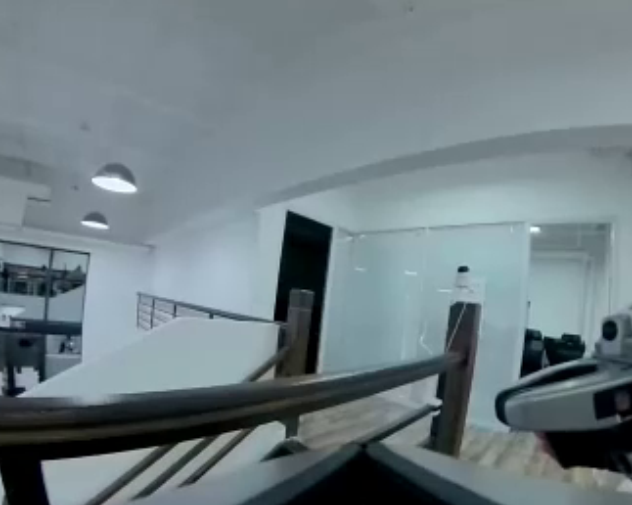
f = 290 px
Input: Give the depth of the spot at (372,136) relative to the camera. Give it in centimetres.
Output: About 203.4cm
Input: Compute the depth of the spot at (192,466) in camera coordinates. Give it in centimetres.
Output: About 162.7cm
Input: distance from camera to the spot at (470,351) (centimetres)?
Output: About 132.5cm
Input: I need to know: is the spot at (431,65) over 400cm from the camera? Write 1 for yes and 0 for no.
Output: 0
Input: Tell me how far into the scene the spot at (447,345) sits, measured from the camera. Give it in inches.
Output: About 54.6in
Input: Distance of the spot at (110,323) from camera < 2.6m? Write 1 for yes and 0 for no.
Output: 0
